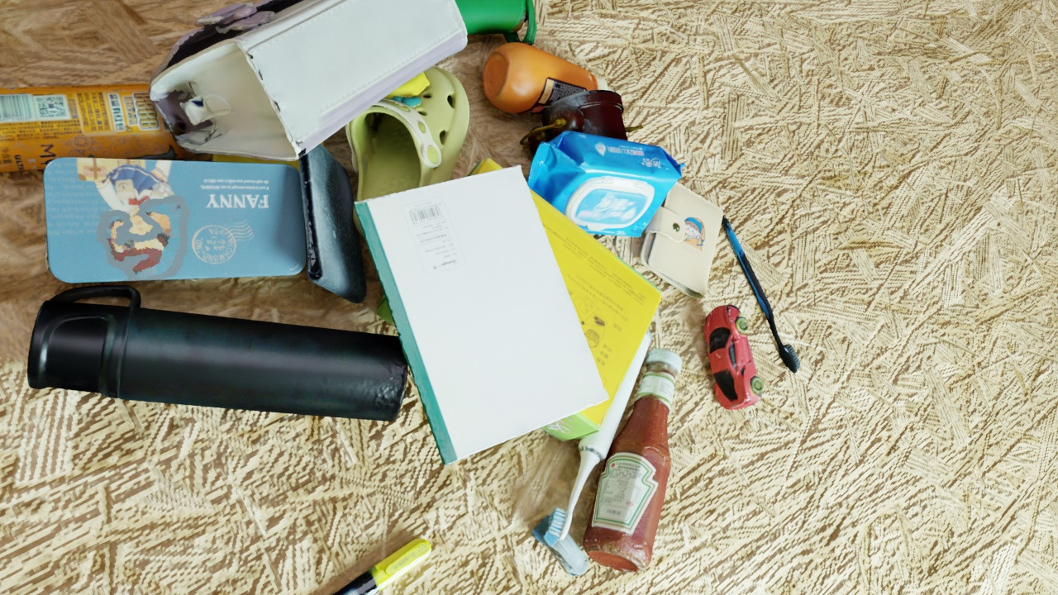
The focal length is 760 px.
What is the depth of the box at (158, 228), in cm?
55.8
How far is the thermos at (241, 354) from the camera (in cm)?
55.2
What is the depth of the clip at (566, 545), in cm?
64.0
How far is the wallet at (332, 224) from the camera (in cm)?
59.7
